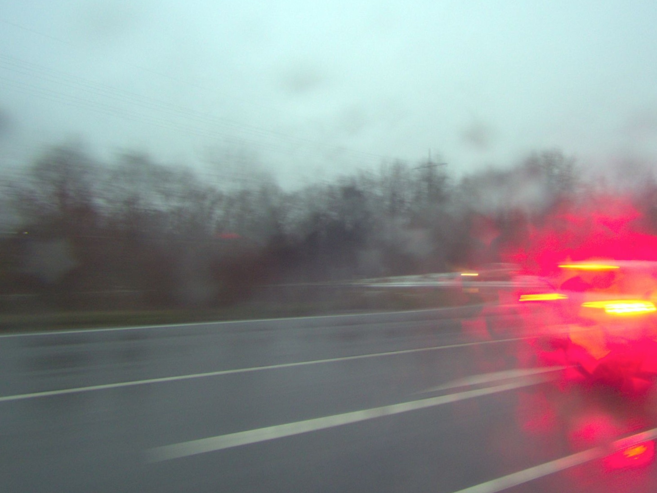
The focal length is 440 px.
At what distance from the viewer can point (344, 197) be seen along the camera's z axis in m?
47.5

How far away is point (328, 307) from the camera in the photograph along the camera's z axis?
10753 millimetres

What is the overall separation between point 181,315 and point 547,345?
679cm

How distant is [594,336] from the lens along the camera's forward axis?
5.22 m

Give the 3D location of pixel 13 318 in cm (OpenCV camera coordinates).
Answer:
(-606, 134, 903)

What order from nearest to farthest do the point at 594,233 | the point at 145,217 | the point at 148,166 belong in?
1. the point at 145,217
2. the point at 148,166
3. the point at 594,233

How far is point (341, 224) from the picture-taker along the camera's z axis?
47717 millimetres

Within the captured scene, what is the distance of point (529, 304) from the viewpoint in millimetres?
6022

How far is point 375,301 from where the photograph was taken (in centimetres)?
1281

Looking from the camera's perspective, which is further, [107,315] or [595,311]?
[107,315]

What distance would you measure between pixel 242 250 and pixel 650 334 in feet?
58.0

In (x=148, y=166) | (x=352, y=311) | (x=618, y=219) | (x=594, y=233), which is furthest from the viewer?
(x=618, y=219)

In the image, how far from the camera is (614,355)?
5103 millimetres

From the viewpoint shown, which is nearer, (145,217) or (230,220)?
(145,217)

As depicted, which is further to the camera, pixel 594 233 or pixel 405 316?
pixel 594 233

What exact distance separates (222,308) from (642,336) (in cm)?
869

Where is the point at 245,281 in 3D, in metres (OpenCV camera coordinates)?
(-2.91, 1.20, 16.03)

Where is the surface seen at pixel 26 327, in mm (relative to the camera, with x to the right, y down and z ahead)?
(-5529, 1438, 8582)

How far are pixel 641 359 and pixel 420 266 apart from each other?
1670 inches

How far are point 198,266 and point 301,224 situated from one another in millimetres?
32130

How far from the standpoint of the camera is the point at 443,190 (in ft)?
164

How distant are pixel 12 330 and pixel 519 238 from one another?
193 feet

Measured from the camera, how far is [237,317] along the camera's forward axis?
934 centimetres
